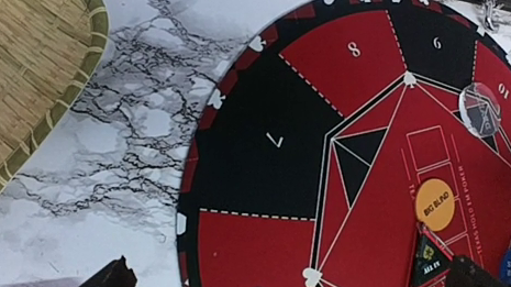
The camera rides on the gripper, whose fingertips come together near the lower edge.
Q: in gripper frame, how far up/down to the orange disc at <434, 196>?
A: down: 13.4 centimeters
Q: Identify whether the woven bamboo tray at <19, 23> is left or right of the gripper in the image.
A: left
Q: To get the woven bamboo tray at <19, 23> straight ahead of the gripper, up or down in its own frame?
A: up
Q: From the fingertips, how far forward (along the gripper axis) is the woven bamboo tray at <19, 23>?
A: approx. 17.0 centimeters
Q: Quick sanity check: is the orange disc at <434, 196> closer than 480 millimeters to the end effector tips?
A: yep
